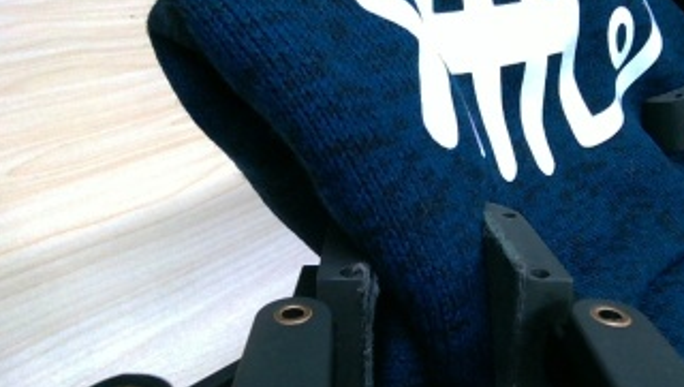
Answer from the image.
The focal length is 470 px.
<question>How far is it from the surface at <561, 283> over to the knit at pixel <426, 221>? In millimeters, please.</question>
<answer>25 millimeters</answer>
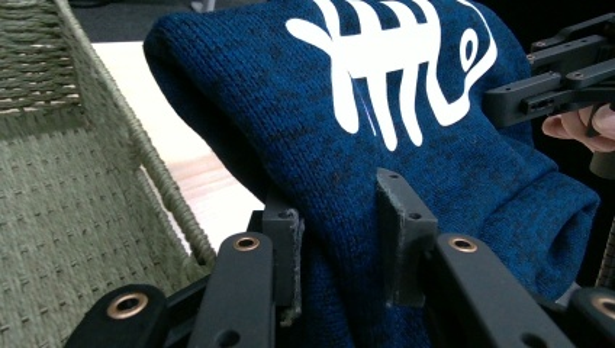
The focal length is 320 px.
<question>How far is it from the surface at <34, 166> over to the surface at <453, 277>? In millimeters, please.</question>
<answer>335 millimeters</answer>
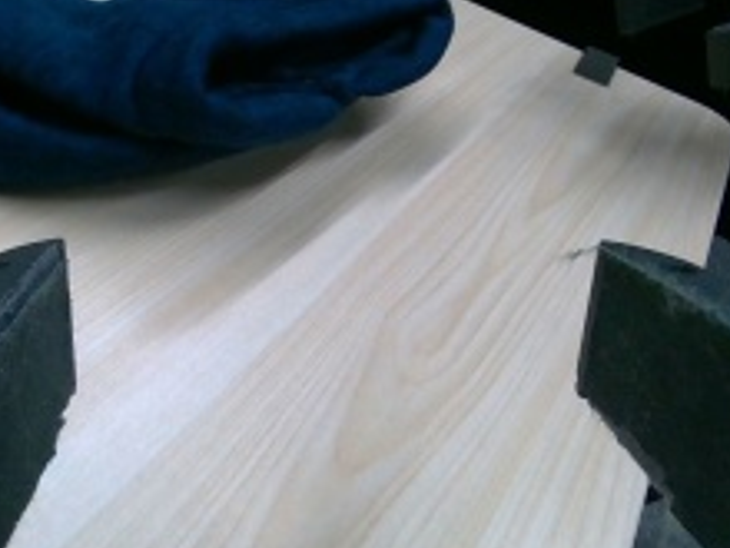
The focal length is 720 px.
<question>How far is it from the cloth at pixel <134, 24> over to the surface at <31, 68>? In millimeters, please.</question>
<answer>37 millimeters</answer>
